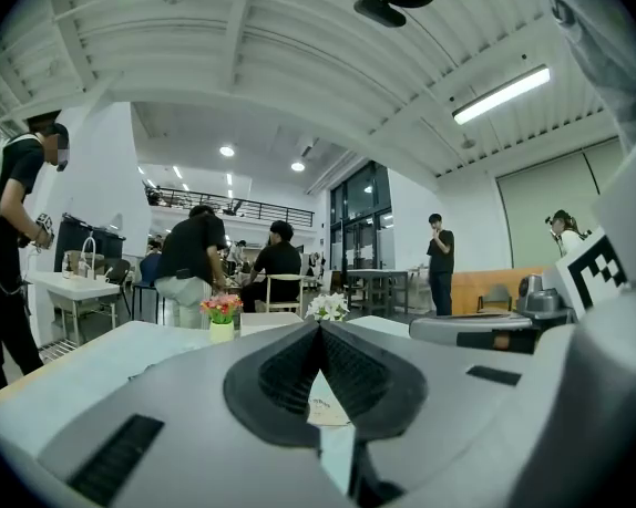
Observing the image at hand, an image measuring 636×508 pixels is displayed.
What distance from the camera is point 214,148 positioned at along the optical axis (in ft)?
17.255

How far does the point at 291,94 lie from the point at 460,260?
11.876 ft

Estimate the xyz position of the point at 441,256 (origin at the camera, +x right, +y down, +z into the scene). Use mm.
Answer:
(1775, 61, 2100)

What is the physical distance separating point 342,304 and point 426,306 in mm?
2940

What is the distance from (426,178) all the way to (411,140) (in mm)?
963

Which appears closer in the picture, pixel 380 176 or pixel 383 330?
pixel 383 330

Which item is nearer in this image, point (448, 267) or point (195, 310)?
point (195, 310)

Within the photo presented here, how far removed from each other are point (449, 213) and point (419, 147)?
1465 mm

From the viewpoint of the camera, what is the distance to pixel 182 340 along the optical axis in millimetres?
502

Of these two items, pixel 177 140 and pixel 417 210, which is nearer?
pixel 417 210

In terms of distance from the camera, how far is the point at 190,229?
35.48 inches

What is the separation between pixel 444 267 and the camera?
6.693ft

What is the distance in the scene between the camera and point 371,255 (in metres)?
4.938

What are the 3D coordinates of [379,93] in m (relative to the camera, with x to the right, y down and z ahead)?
(0.673, -1.705, 1.267)

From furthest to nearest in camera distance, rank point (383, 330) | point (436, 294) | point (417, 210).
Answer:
point (417, 210) → point (436, 294) → point (383, 330)

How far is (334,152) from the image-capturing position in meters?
5.580

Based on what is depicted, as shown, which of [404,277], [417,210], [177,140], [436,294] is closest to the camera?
[436,294]

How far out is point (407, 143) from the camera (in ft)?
6.502

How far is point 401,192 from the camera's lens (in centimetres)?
366.7

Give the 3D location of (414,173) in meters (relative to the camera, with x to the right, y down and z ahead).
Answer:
(1.655, -1.345, 2.408)

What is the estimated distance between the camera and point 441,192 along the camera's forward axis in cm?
280.8

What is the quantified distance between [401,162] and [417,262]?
6.924ft

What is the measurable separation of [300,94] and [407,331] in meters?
2.278
